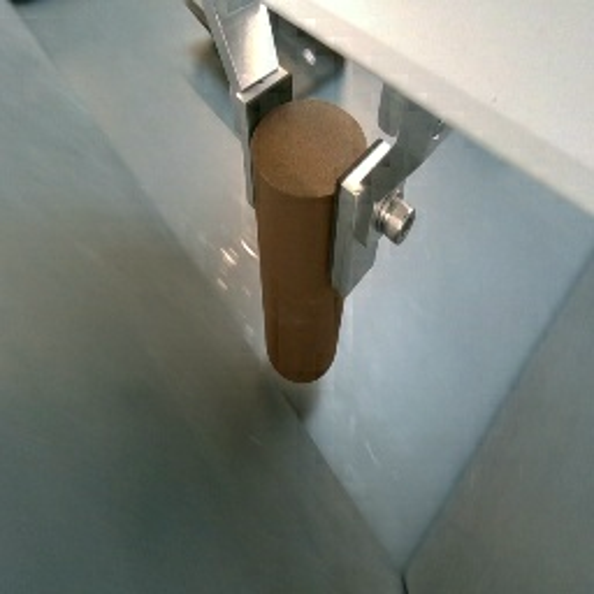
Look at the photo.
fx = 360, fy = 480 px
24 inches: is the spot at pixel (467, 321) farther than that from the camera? No
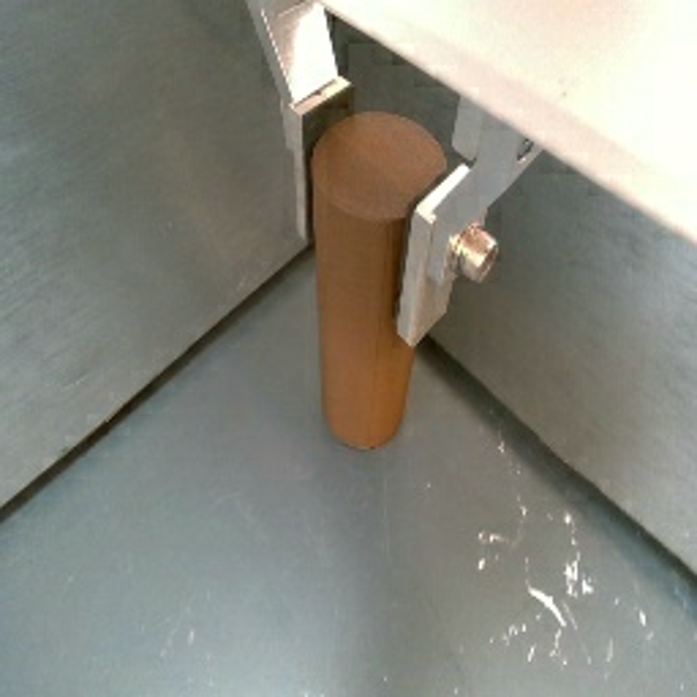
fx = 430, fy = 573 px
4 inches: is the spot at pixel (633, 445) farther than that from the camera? Yes
